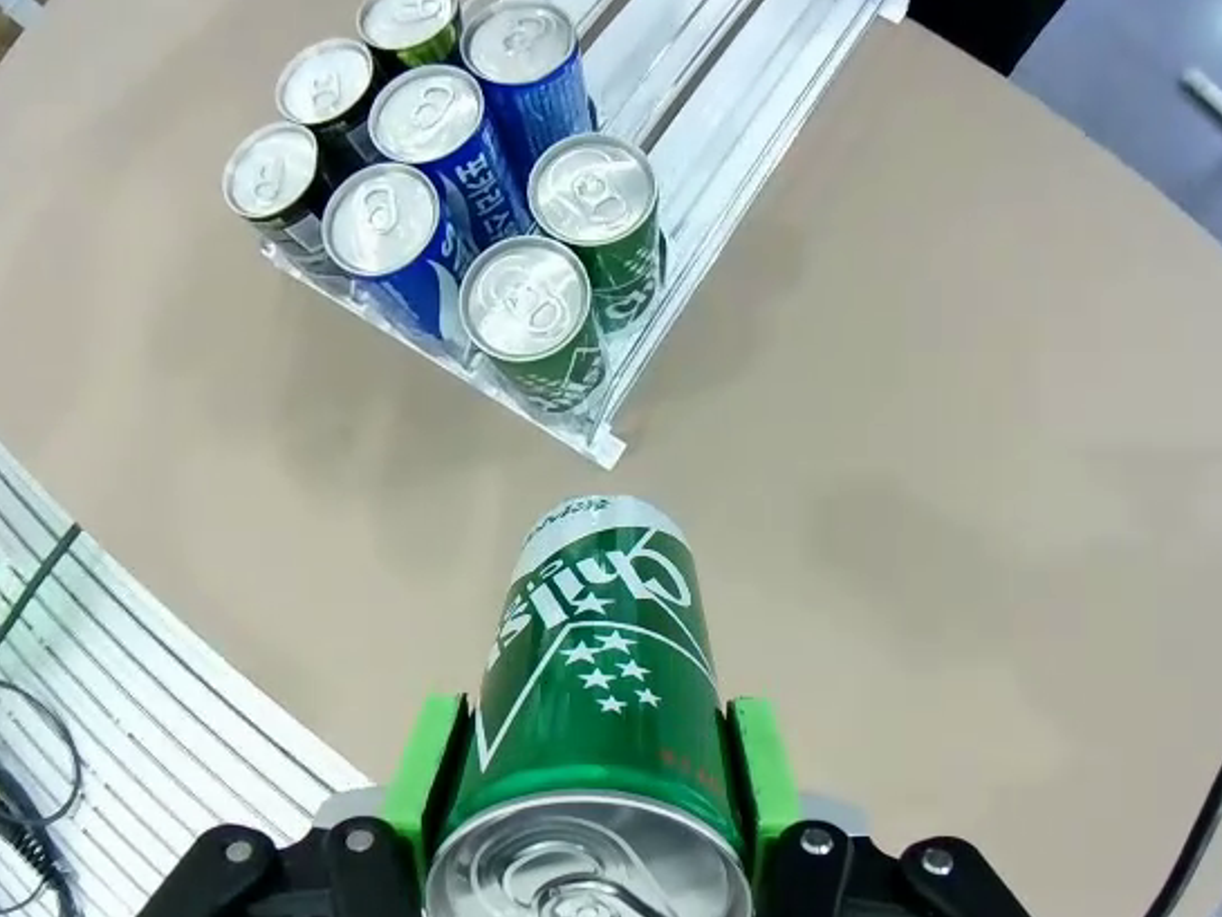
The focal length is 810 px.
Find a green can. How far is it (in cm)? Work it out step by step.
Pixel: (595, 700)
Endpoints: (463, 763), (720, 736)
Span in pixels = sqrt((720 - 463)**2 + (763 - 736)**2) = 258 px
True span ~ 4.2 cm
Distance from the camera = focal length * true span / span in pixels = 810 * 4.2 / 258 = 13.2 cm
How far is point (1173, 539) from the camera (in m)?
0.397
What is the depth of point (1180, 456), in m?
0.399
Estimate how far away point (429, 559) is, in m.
0.445
